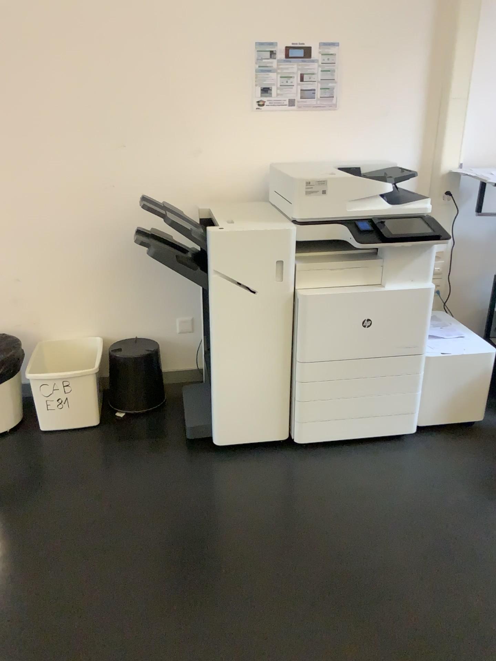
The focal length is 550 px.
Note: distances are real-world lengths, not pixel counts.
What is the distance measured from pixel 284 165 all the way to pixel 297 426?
1152mm

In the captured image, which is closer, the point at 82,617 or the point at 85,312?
the point at 82,617

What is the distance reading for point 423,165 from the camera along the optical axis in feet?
9.42

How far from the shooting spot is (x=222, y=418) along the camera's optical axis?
94.1 inches

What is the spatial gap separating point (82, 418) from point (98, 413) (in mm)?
196

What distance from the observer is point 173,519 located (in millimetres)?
2061

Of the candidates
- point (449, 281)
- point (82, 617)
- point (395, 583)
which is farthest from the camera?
point (449, 281)

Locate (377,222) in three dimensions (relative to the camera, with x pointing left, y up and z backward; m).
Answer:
(-0.53, 0.41, -2.23)

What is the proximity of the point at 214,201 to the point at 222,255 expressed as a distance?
27.6 inches

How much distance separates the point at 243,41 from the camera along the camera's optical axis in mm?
2510

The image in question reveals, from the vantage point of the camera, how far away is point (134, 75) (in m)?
2.47

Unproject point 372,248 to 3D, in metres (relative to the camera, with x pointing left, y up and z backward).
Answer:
(-0.52, 0.31, -2.28)

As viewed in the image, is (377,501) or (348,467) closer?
(377,501)

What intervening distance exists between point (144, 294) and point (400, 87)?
1.65 metres

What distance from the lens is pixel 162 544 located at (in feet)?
6.36

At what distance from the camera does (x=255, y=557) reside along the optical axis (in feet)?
6.17

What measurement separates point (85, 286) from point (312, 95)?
146 centimetres

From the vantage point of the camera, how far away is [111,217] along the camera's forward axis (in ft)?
8.82

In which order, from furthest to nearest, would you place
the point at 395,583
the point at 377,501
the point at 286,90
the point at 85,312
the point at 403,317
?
the point at 85,312 > the point at 286,90 > the point at 403,317 > the point at 377,501 > the point at 395,583

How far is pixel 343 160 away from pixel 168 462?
1698mm

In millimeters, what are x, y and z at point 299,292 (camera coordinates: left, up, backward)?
(-211, 126, -2205)

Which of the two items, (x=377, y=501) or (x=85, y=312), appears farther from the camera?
(x=85, y=312)

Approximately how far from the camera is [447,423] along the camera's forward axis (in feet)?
8.55
